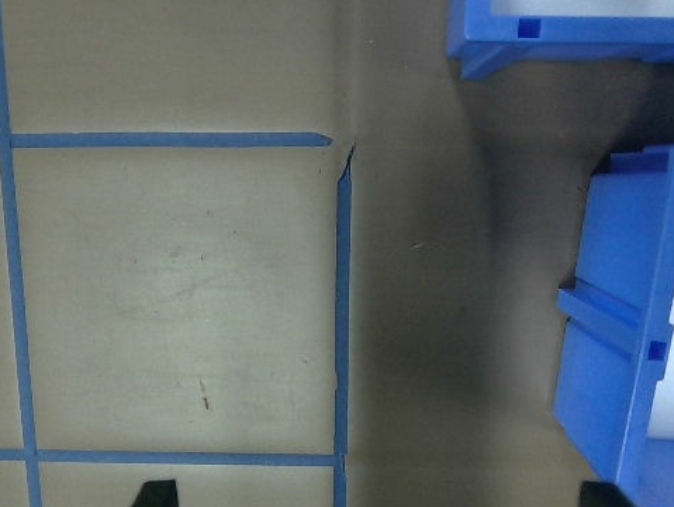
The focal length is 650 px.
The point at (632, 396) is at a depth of 35 cm.
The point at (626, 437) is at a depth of 36 cm.
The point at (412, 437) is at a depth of 49 cm.
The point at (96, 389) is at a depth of 49 cm.
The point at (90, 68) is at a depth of 45 cm.
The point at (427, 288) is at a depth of 47 cm.
